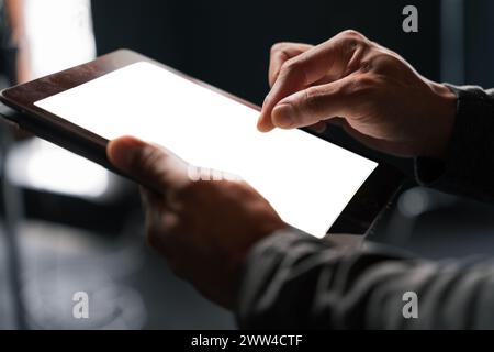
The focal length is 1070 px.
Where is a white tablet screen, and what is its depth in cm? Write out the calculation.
Location: (220, 141)
Edges: (38, 101), (355, 190)
Span in the image = sqrt((355 - 38)^2 + (190 - 101)^2) = 329 px
Real span ≈ 19.0 cm
Distance from the camera = focal length * real span / span in the image = 1070 * 19.0 / 329 = 61.8 cm
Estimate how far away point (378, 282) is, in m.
0.47
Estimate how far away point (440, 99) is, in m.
0.70
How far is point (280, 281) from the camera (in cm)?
47.1
